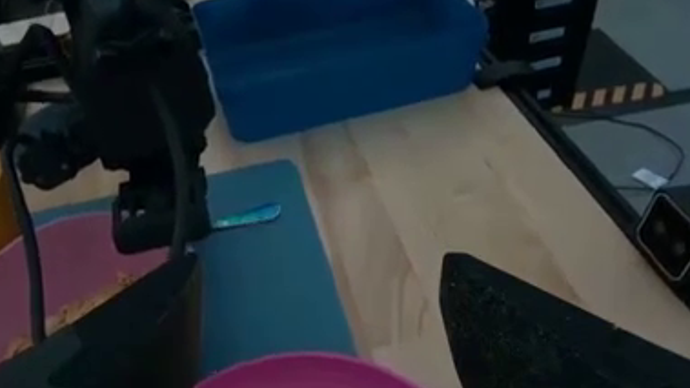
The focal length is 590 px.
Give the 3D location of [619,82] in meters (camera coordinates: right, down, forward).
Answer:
(0.917, -0.376, 2.086)

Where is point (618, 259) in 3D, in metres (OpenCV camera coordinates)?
(0.183, 0.044, 0.422)

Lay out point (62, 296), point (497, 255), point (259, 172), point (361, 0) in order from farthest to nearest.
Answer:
point (361, 0) > point (259, 172) > point (497, 255) > point (62, 296)

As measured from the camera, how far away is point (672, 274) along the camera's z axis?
1.295 ft

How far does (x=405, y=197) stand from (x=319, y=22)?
0.28 meters

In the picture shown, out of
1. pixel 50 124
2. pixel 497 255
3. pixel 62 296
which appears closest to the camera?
pixel 50 124

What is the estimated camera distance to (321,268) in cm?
42.4

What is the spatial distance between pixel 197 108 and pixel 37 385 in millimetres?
236

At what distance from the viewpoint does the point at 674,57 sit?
7.313ft

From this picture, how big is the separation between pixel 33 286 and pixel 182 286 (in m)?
0.29

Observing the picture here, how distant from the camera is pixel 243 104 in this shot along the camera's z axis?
51.7 cm

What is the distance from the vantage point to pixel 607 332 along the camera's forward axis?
0.08m

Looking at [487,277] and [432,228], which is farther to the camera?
[432,228]

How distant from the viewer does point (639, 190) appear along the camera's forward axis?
5.750ft

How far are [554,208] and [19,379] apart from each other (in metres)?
0.44

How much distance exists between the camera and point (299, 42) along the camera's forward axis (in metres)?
0.66

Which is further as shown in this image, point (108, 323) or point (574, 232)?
point (574, 232)

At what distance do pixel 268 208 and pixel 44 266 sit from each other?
0.570ft

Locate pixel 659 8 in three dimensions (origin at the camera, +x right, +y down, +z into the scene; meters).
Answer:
(1.253, -0.748, 2.492)

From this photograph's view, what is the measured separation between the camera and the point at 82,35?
0.26 m

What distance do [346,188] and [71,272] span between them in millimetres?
220

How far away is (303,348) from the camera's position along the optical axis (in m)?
0.38

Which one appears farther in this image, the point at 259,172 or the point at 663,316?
the point at 259,172
